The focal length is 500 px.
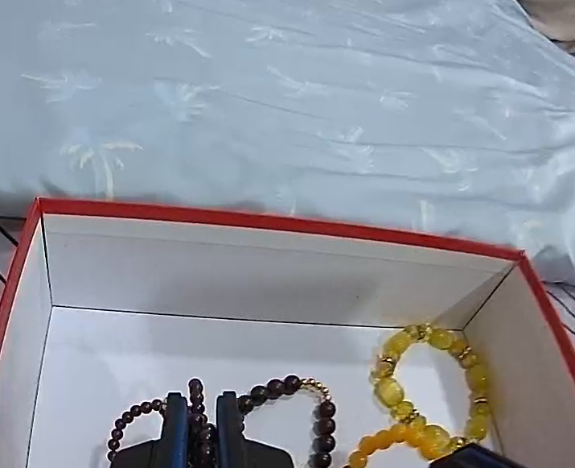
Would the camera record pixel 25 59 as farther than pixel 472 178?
No

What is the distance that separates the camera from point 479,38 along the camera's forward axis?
2.256 ft

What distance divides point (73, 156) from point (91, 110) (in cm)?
4.4

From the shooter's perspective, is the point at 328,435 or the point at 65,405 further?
the point at 328,435

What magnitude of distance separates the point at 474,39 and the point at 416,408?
619 millimetres

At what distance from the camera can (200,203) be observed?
9.06 inches

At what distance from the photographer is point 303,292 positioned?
0.738 feet

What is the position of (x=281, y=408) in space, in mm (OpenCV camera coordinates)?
(-1, 74, 203)

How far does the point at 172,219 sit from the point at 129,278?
37 mm

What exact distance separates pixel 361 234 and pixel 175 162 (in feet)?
0.334

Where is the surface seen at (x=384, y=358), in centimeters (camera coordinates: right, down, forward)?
(4.9, 6.0, 23.6)

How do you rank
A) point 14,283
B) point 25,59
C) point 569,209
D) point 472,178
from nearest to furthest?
point 14,283 < point 25,59 < point 472,178 < point 569,209

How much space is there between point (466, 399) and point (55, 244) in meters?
0.211

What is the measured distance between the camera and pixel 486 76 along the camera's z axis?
530 millimetres

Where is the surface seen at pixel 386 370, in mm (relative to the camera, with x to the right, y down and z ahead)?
(49, 64, 230)

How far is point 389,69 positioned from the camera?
1.426ft

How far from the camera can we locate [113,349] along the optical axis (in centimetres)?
20.0

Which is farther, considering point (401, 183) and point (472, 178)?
point (472, 178)

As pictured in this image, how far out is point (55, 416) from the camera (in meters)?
0.169

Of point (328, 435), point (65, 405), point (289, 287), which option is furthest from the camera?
point (289, 287)

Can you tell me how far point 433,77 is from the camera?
45.7cm

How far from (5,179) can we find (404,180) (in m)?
0.225

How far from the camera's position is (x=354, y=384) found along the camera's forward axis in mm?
223
